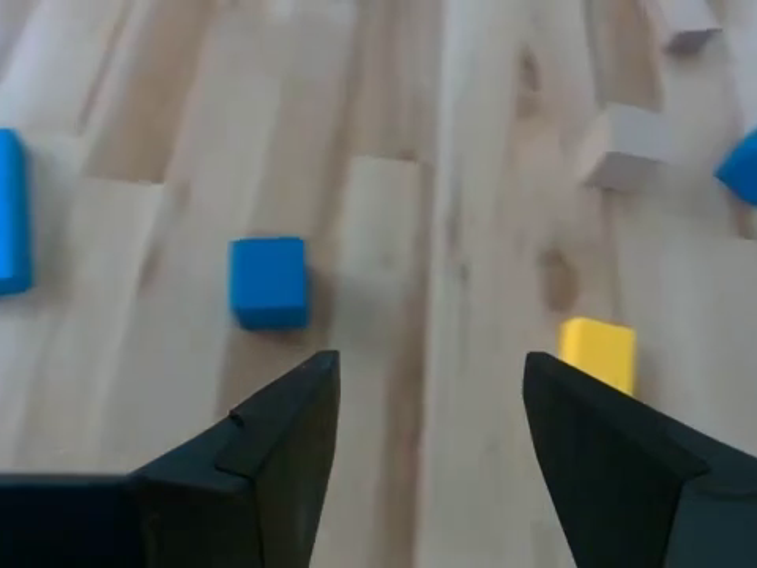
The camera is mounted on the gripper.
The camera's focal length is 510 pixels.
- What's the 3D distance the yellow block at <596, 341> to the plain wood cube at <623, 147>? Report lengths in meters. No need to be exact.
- 0.10 meters
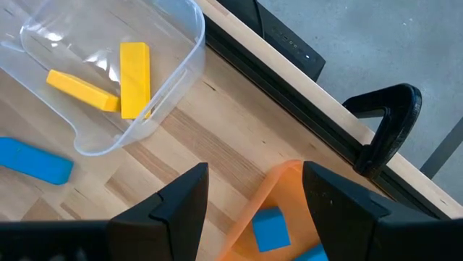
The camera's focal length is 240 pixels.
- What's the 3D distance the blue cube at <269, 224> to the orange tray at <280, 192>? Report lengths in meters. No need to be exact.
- 0.04 meters
